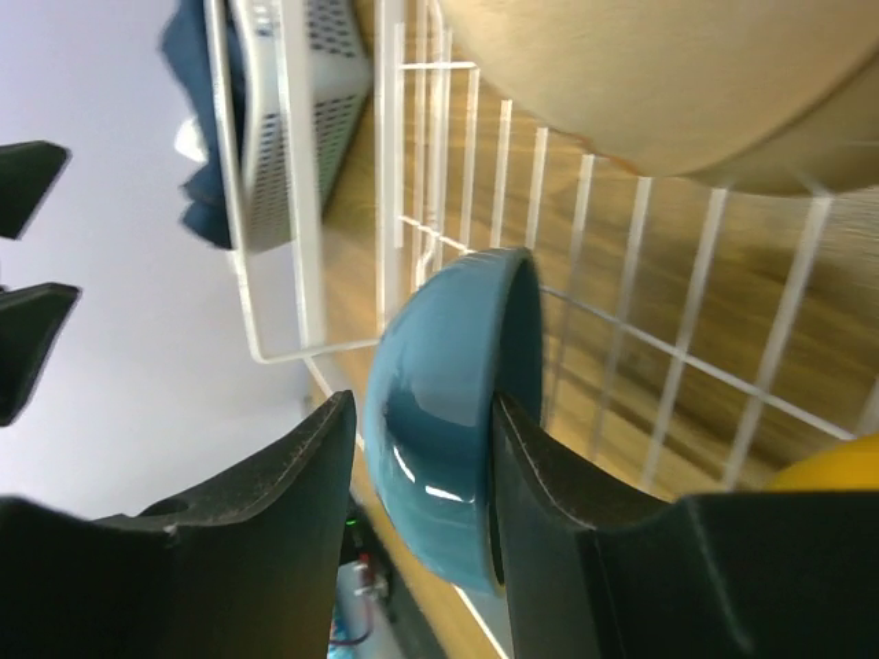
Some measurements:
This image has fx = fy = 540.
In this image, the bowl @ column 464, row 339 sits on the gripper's right.
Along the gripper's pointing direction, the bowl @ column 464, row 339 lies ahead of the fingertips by 1.2 cm.
